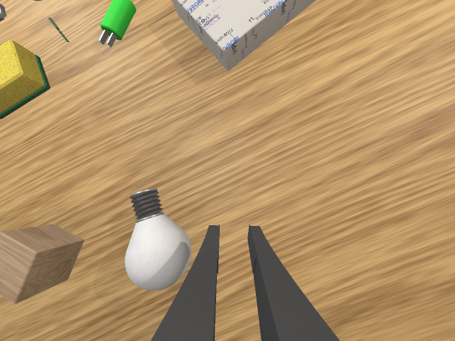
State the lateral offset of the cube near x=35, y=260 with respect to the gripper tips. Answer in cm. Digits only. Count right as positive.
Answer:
-17.9
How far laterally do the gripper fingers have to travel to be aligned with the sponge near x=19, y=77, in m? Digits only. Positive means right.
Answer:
-0.251
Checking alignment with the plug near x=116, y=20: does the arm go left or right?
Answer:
left
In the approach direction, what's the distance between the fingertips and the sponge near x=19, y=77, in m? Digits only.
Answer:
0.143
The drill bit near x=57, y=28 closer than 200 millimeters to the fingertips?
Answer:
no
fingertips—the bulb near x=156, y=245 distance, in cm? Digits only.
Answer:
6.3
